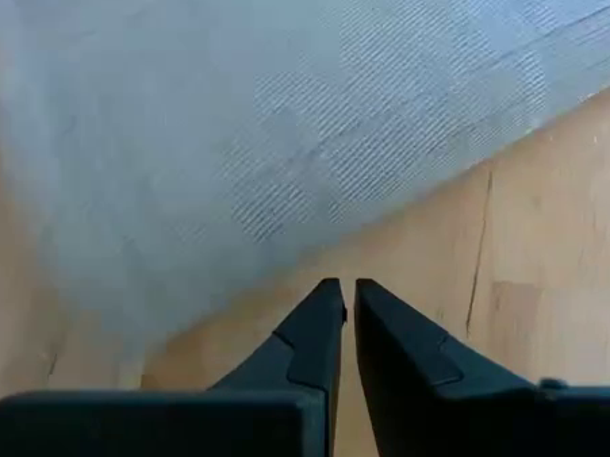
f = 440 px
The spot at pixel (356, 158) sits 0.121m from the camera.
The spot at pixel (525, 103) sits 0.126m from the camera.
The spot at pixel (405, 7) sits 0.129m from the camera.
The spot at pixel (602, 166) sits 0.128m from the camera.
The spot at pixel (11, 287) sits 0.121m from the camera.
The spot at pixel (153, 122) sits 0.126m from the camera.
